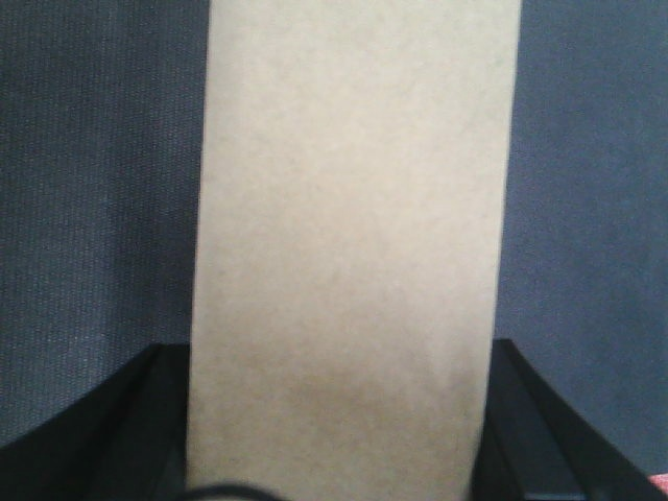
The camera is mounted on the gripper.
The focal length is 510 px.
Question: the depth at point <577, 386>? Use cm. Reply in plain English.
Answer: Depth: 38.5cm.

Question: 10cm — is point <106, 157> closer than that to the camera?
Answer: No

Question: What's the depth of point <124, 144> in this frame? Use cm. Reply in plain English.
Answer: I'd estimate 26.2cm.

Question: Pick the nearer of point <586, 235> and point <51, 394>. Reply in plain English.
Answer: Point <51, 394> is nearer.

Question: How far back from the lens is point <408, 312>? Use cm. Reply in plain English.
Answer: Looks like 8.4cm.

